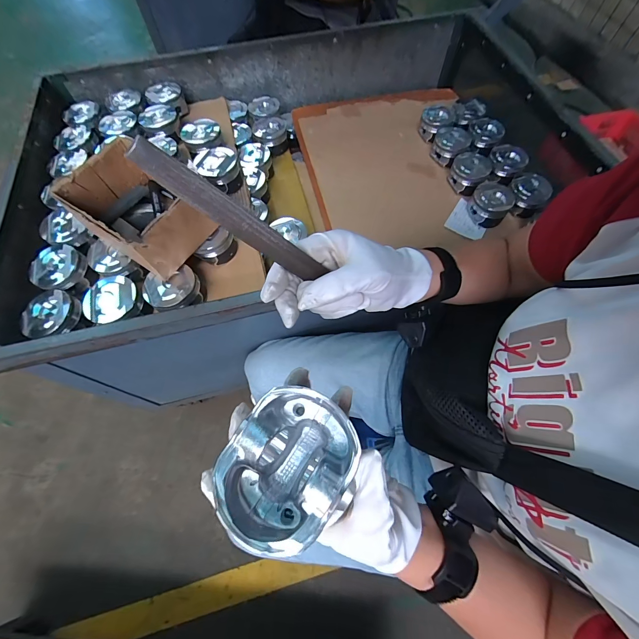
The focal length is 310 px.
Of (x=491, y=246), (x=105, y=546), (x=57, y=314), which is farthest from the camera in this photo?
(x=105, y=546)

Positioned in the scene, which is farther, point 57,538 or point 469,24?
point 57,538

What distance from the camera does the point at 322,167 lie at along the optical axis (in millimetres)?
744

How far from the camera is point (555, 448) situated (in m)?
0.224

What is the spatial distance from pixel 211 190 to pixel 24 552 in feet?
4.197

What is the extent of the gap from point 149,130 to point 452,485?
33.72 inches

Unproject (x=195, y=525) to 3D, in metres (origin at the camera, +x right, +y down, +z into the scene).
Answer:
(-0.374, 0.620, 0.922)

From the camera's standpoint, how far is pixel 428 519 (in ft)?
0.871

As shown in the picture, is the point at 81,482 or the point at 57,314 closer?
the point at 57,314

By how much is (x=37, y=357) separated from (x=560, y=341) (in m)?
0.613

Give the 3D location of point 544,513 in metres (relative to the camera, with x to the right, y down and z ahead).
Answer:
(0.158, 0.137, 0.215)

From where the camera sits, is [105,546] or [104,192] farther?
[105,546]

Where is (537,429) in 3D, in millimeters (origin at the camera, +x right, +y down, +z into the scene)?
(169, 86, 237)

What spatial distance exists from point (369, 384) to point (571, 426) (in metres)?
0.310

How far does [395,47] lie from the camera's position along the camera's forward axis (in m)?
0.788

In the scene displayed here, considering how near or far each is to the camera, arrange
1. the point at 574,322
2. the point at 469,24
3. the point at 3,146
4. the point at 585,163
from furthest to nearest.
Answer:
the point at 3,146 → the point at 469,24 → the point at 585,163 → the point at 574,322

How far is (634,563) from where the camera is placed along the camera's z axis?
167mm

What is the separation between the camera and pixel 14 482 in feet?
3.150

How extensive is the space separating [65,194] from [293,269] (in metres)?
0.464

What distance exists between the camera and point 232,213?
0.191m

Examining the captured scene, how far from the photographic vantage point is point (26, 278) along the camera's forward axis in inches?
20.08

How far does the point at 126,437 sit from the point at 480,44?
60.29 inches

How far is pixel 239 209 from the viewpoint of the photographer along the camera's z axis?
192 mm
